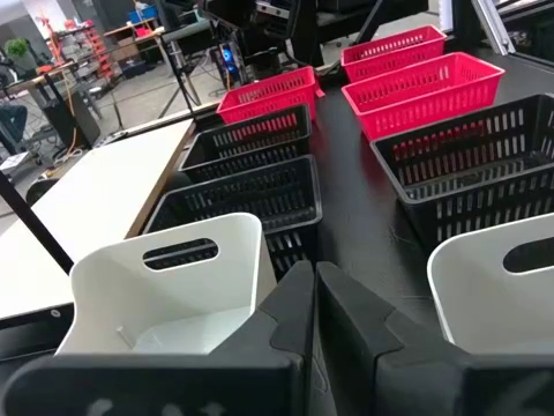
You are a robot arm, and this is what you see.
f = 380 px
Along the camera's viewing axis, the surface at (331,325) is 82 millimeters out.
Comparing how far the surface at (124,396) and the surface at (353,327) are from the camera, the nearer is the surface at (124,396).
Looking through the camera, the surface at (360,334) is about 64 millimeters away.
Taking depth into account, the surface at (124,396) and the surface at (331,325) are 54 millimeters apart.
